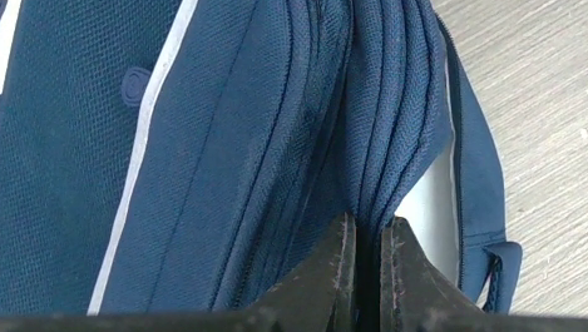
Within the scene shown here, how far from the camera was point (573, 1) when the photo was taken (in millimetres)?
352

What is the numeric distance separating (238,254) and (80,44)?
8.9cm

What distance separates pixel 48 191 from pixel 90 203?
0.060 feet

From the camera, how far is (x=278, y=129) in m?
0.142

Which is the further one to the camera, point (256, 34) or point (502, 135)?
point (502, 135)

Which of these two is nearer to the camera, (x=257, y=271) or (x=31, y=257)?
(x=257, y=271)

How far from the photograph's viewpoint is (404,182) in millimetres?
129

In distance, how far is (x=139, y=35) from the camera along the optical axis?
0.175 m

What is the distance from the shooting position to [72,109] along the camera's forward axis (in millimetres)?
190

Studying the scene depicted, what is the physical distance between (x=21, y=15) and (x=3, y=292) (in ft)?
0.325

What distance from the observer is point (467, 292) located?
300mm

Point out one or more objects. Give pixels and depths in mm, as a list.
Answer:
- bag [132, 107]: 180 mm

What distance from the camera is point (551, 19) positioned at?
35.3 centimetres

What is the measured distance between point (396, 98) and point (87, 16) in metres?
0.107

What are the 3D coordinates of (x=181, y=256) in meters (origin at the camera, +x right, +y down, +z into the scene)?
(-0.032, 0.027, 0.166)

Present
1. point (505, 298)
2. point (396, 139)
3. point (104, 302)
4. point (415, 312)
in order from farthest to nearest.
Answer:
1. point (505, 298)
2. point (104, 302)
3. point (396, 139)
4. point (415, 312)

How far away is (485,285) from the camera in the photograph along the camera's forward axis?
1.021ft

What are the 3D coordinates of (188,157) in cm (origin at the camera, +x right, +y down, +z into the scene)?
(-3.0, -0.3, 16.4)
